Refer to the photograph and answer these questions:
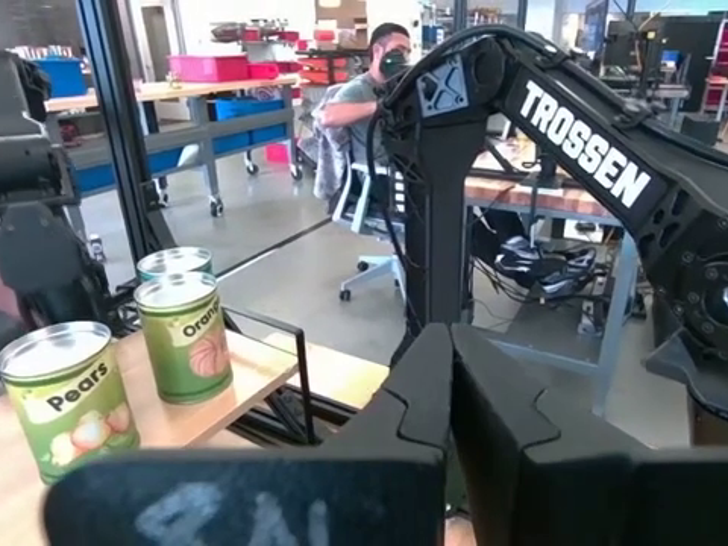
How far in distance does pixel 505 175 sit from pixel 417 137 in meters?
1.49

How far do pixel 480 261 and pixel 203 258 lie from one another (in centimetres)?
170.7

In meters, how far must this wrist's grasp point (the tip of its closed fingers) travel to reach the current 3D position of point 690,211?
0.17

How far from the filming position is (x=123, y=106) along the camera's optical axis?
0.56 metres

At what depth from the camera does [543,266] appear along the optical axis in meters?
2.07

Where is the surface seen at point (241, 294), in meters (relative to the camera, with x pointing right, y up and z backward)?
(-0.697, -0.126, -2.882)

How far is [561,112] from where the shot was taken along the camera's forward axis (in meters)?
0.27

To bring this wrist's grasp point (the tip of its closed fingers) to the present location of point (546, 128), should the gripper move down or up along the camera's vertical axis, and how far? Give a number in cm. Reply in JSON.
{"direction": "up", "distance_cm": 10.2}

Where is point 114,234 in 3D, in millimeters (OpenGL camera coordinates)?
(-1601, 250, -3265)

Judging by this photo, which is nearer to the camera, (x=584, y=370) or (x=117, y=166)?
(x=117, y=166)

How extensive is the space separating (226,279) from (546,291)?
1.93 m

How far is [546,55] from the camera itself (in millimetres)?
276

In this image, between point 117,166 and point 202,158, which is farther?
point 202,158

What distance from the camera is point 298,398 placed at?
641mm

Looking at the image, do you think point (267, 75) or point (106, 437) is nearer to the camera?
point (106, 437)

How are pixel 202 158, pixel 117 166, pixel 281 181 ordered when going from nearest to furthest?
pixel 117 166, pixel 202 158, pixel 281 181

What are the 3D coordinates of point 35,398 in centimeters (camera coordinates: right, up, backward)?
(-21.7, -8.3, -33.9)

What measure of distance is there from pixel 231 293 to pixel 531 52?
277.8cm

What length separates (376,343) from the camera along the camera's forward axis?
233.7cm

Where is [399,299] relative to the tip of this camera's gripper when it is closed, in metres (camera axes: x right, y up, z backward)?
(0.186, -0.130, -2.625)

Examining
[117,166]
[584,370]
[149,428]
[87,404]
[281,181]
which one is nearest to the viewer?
[87,404]

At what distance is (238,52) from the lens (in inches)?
151.89

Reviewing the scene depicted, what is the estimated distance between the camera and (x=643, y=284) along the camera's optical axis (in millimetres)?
2567

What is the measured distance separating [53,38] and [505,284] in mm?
4164

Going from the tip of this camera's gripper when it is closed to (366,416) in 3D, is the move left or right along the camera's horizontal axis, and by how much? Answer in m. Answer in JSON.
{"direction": "left", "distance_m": 0.019}

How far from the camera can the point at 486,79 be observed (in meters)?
0.30

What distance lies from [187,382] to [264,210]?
13.024 ft
